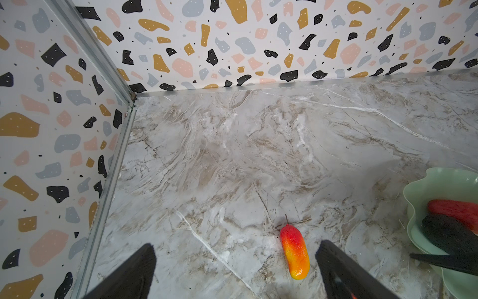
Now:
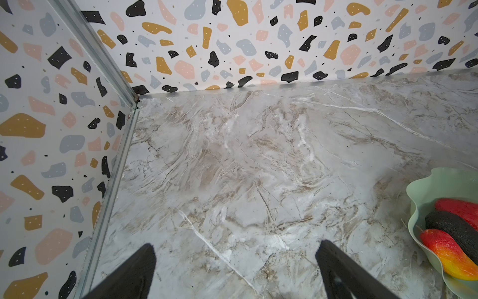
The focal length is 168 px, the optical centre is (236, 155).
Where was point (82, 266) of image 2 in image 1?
[78, 267]
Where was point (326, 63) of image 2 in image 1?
[326, 62]
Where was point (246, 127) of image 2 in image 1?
[245, 126]
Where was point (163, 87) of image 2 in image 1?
[160, 86]
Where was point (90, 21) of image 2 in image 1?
[85, 17]
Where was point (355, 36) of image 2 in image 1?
[355, 35]
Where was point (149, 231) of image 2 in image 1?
[146, 232]
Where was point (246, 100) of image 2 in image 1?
[245, 99]
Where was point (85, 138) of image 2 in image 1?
[81, 137]
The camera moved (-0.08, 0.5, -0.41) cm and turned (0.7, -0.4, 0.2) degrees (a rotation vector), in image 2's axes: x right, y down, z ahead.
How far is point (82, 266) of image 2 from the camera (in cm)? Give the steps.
Match in image 1: (78, 267)
Lens distortion: small, but non-square pixels can throw off triangulation
Estimated depth ≈ 36.7 cm
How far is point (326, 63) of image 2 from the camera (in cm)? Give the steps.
Match in image 1: (326, 62)
Lens distortion: small, but non-square pixels can throw off triangulation
Estimated depth ≈ 52.2 cm
